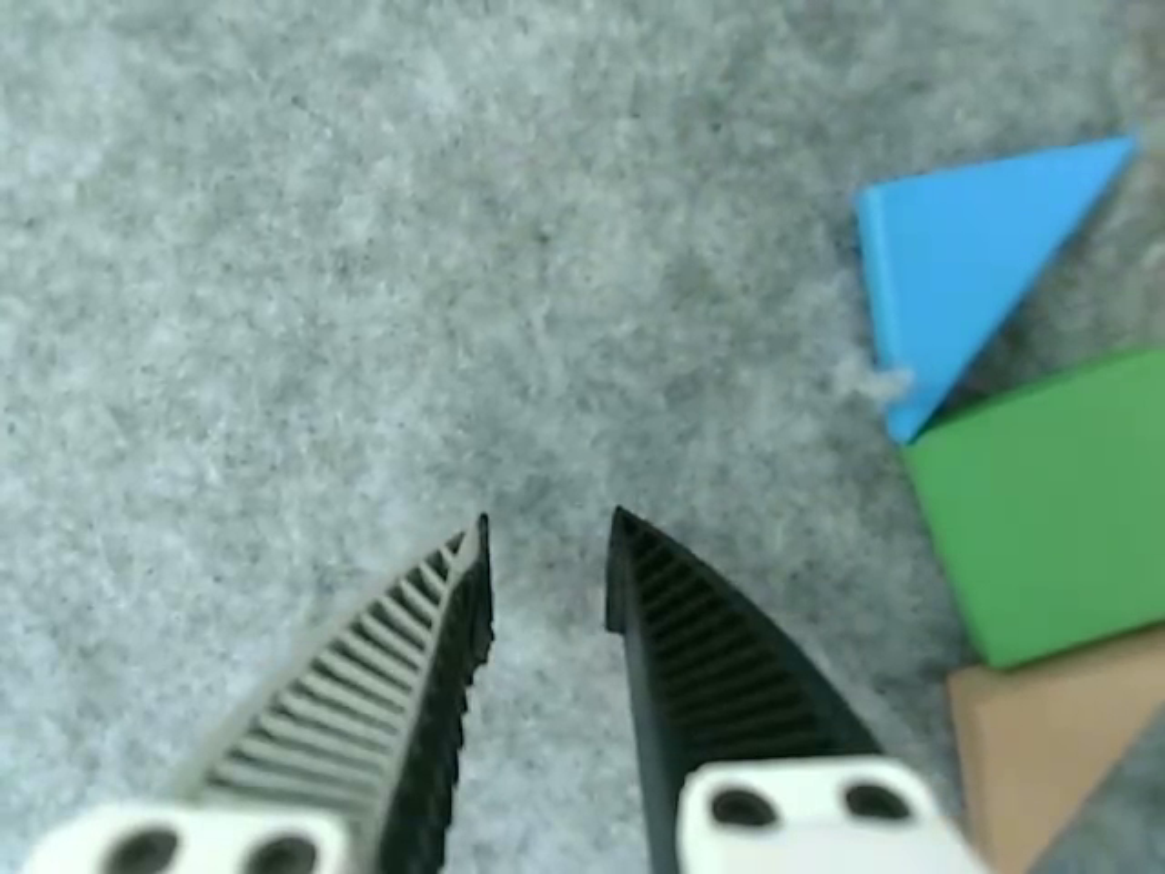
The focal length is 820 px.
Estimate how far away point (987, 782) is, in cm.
11.8
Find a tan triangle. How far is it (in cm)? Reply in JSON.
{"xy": [1047, 747], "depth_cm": 11.6}
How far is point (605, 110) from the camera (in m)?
0.117
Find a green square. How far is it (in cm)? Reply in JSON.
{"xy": [1056, 501], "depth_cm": 11.1}
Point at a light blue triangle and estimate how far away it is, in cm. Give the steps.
Position in the image: (965, 264)
Edges: (877, 183), (1022, 296)
Size in pixels = √((1022 − 877)² + (296 − 183)²) = 184 px
Actual size ≈ 2.3 cm
Depth = focal length × actual size ÷ size in pixels = 820 × 2.3 ÷ 184 = 10.2 cm
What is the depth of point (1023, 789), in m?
0.117
